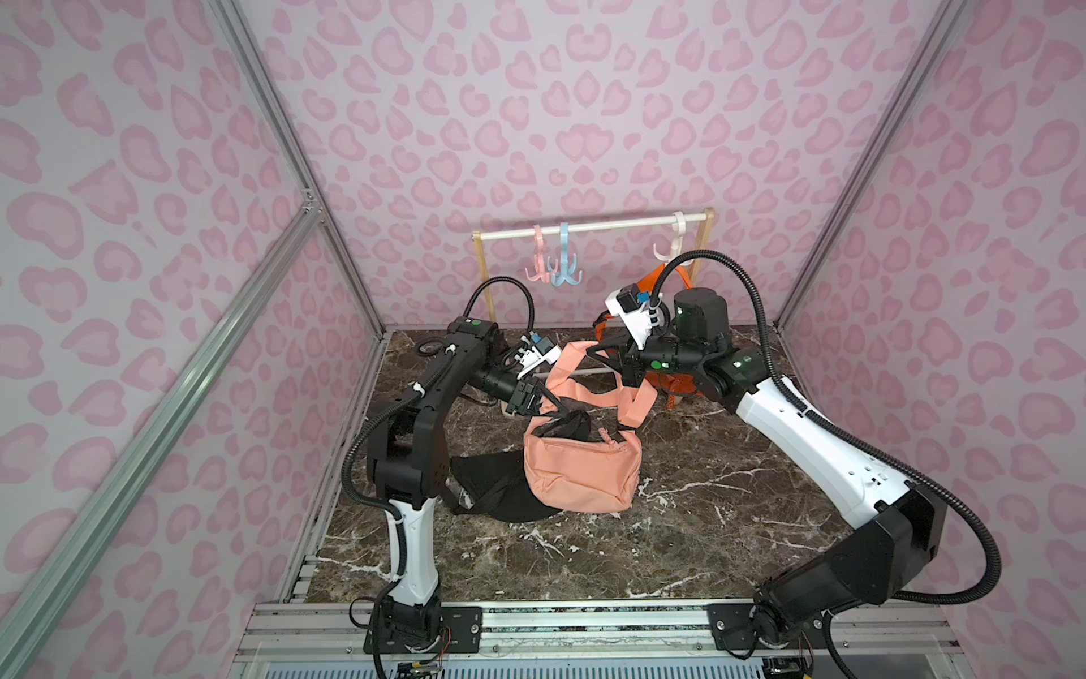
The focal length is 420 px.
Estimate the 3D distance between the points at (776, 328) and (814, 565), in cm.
84.9
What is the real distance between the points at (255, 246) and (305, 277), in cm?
15.3
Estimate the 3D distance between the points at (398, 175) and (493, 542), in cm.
81.0
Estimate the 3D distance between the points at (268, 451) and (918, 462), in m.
1.263
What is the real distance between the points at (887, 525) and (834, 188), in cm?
83.8
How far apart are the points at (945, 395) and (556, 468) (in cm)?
72.6
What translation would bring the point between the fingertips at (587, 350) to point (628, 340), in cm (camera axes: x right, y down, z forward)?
5.8, -1.3, -7.0
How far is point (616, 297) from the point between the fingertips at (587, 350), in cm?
13.0
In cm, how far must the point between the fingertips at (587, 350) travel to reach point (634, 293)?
14.5
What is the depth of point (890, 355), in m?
0.890
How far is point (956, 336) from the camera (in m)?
0.741
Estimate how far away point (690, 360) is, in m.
0.612
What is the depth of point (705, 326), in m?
0.563
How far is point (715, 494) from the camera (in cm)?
91.0
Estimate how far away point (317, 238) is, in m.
0.986
